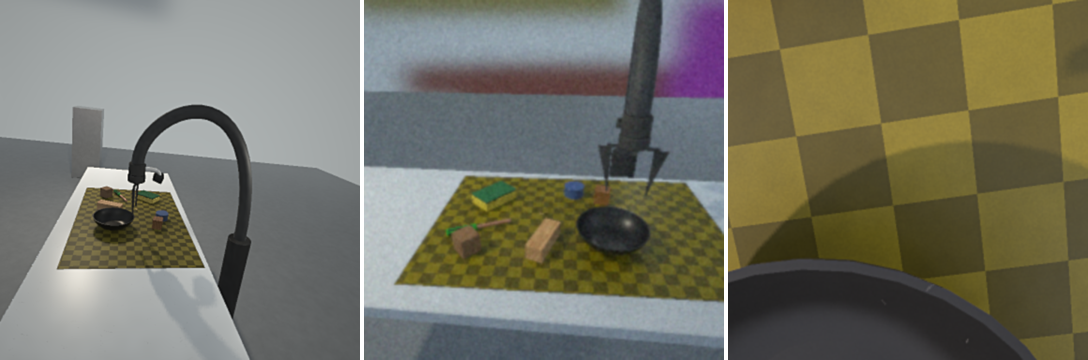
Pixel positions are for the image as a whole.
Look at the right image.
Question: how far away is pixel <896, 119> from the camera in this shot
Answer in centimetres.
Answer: Estimated at 21.2 centimetres.

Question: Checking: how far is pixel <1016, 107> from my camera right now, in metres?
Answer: I'd say 0.212 metres.

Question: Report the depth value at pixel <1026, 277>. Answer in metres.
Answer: Approximately 0.228 metres.

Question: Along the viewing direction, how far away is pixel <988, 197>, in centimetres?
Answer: About 22.0 centimetres from the camera.

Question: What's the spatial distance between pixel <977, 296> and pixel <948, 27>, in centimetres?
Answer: Straight line: 8.9 centimetres.

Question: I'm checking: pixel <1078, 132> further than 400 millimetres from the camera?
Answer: No.

